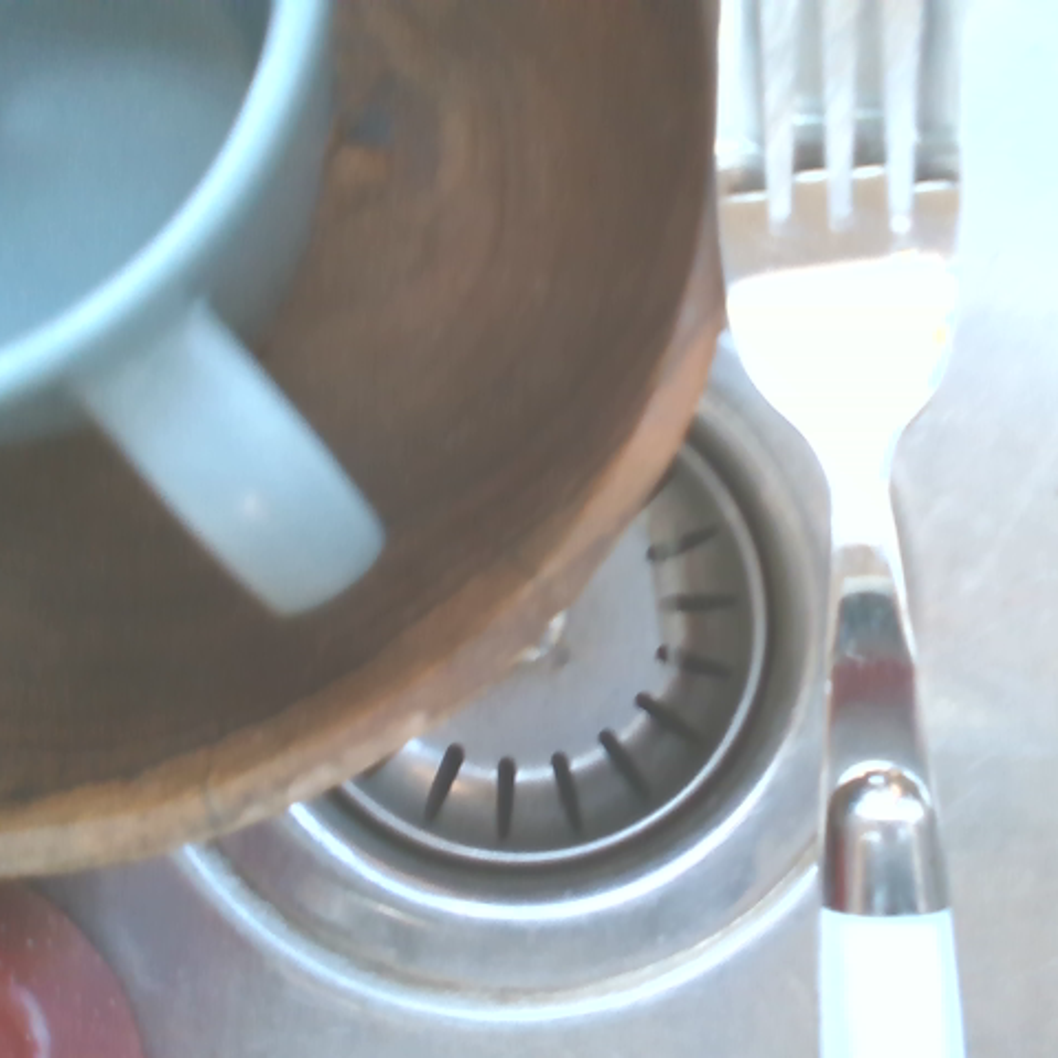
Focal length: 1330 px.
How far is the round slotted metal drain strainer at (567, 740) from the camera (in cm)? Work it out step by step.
Actual size ~ 6.8 cm
Opposite edges: (451, 857), (754, 555)
Size in the image = sqrt((754 - 451)**2 + (857 - 555)**2) = 428 px
Depth = focal length * actual size / size in the image = 1330 * 6.8 / 428 = 21.1 cm
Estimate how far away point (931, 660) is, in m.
0.22
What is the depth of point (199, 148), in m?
0.20
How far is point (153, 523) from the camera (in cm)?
19.6
